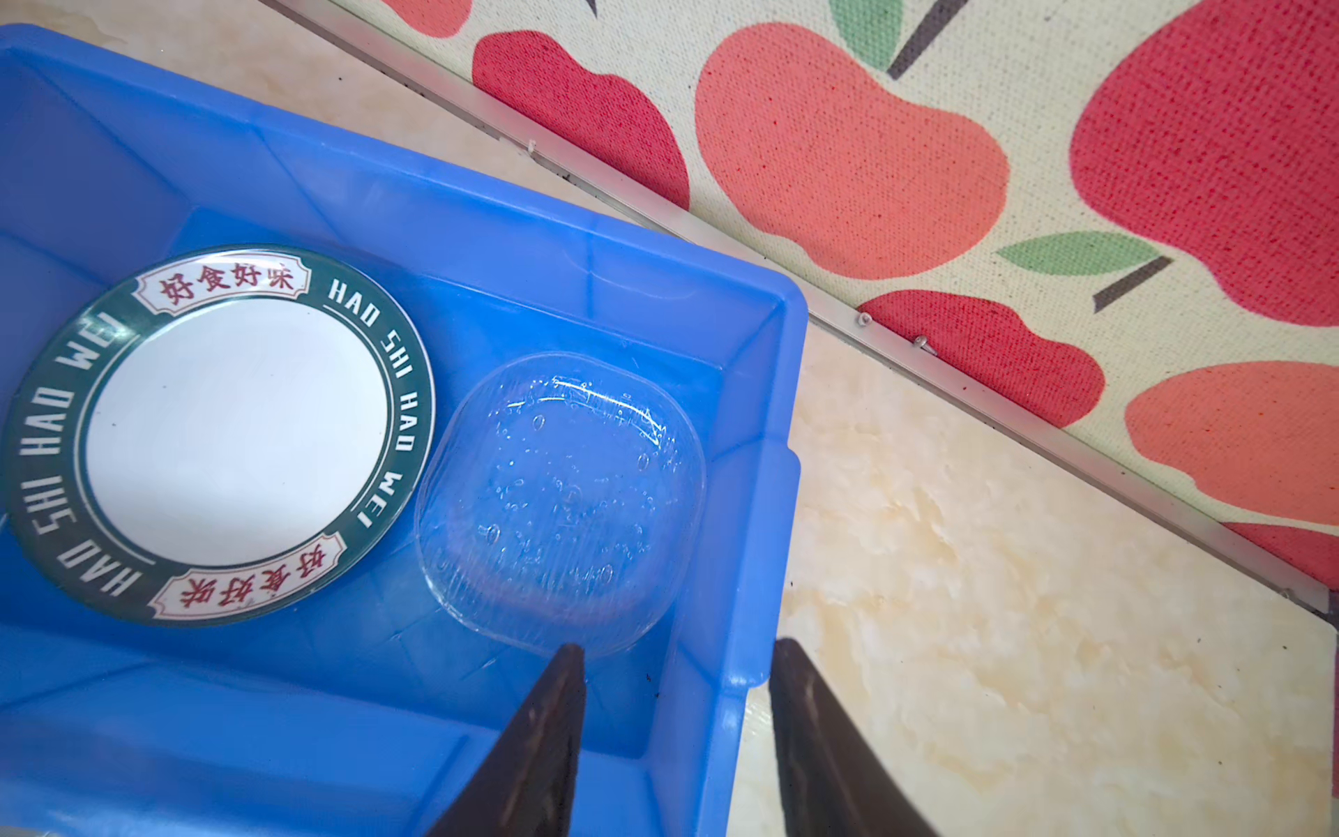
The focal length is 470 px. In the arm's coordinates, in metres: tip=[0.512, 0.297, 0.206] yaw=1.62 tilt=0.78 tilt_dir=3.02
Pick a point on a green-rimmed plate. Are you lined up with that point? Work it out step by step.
Green-rimmed plate: pixel (232, 427)
Going straight down, the gripper lands at: (619, 594)
Error right in the image ≈ -0.204 m
Error up in the image ≈ 0.080 m
Image right, in the arm's axes = (cos(yaw), sin(yaw)) = (cos(1.62), sin(1.62)) = (-0.049, 0.999)
Image up, in the arm's axes = (-sin(yaw), cos(yaw)) = (-0.999, -0.049)
Move = error right * image right + error up * image up = -0.204 * (-0.049, 0.999) + 0.080 * (-0.999, -0.049) = (-0.070, -0.208) m
Goal = tip + move = (0.512, 0.297) + (-0.070, -0.208) = (0.442, 0.089) m
Distance to move = sqrt((-0.070)^2 + (-0.208)^2) = 0.219 m
Lined up (within 0.02 m)? 0.219 >= 0.02, so no
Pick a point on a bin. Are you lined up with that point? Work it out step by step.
Bin: pixel (754, 559)
Going straight down, the gripper lands at: (619, 594)
Error right in the image ≈ 0.048 m
Error up in the image ≈ 0.019 m
Image right, in the arm's axes = (cos(yaw), sin(yaw)) = (cos(1.62), sin(1.62)) = (-0.049, 0.999)
Image up, in the arm's axes = (-sin(yaw), cos(yaw)) = (-0.999, -0.049)
Move = error right * image right + error up * image up = 0.048 * (-0.049, 0.999) + 0.019 * (-0.999, -0.049) = (-0.021, 0.047) m
Goal = tip + move = (0.512, 0.297) + (-0.021, 0.047) = (0.491, 0.344) m
Distance to move = sqrt((-0.021)^2 + 0.047^2) = 0.051 m
Lined up (within 0.02 m)? 0.051 >= 0.02, so no
